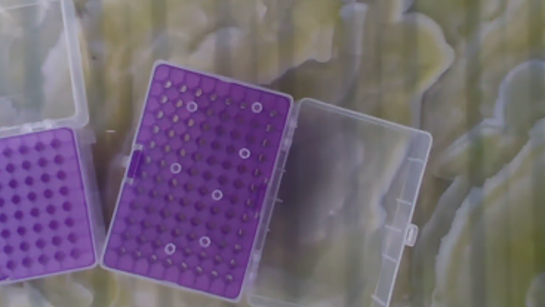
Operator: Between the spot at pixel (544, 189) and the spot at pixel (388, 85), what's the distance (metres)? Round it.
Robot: 0.12 metres
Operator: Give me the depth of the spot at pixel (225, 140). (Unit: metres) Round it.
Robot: 0.38 metres
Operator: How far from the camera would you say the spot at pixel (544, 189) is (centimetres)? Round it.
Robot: 42 centimetres
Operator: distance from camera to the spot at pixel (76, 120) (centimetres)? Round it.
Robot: 41 centimetres
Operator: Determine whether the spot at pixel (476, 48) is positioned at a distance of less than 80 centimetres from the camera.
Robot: yes
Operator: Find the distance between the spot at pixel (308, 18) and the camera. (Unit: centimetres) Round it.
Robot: 42 centimetres
